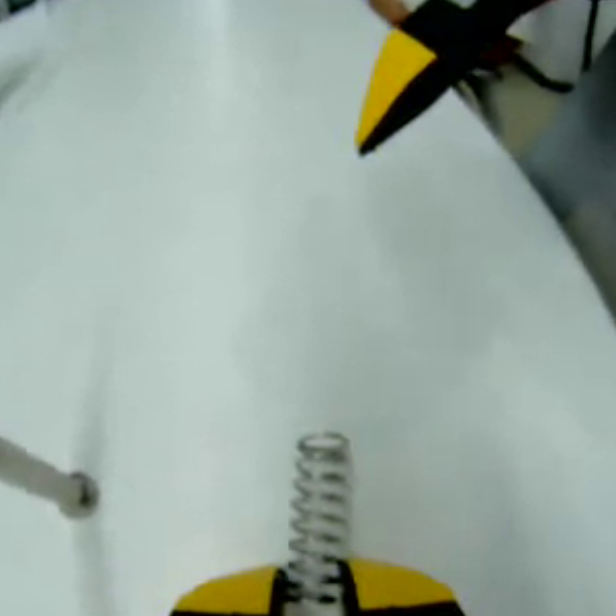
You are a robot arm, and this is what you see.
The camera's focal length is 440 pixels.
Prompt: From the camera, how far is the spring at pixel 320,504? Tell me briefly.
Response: Relative to the camera, the spring at pixel 320,504 sits at a depth of 13 cm.

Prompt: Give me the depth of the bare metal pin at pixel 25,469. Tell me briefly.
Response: The range from the camera to the bare metal pin at pixel 25,469 is 10 cm.

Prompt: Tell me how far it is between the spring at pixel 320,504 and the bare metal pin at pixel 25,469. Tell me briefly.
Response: Straight-line distance, the spring at pixel 320,504 to the bare metal pin at pixel 25,469: 9 cm.

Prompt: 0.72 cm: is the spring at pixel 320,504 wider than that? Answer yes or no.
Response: yes

